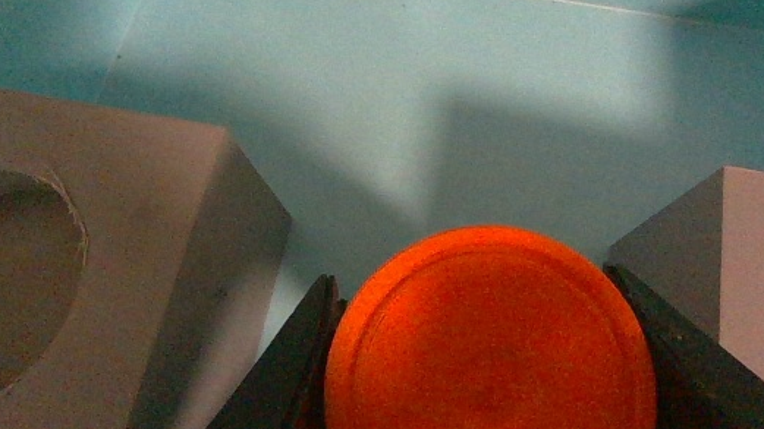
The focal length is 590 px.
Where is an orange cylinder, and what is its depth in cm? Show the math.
Location: (490, 368)
Opposite edges: (329, 361), (650, 361)
Span in pixels = 650 - 329 = 321 px
Real span ≈ 4.5 cm
Distance = focal length * real span / span in pixels = 590 * 4.5 / 321 = 8.3 cm
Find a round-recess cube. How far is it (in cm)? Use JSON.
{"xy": [63, 295], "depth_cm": 13.1}
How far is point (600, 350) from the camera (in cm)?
8.0
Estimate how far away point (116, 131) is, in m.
0.140
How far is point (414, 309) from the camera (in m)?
0.081
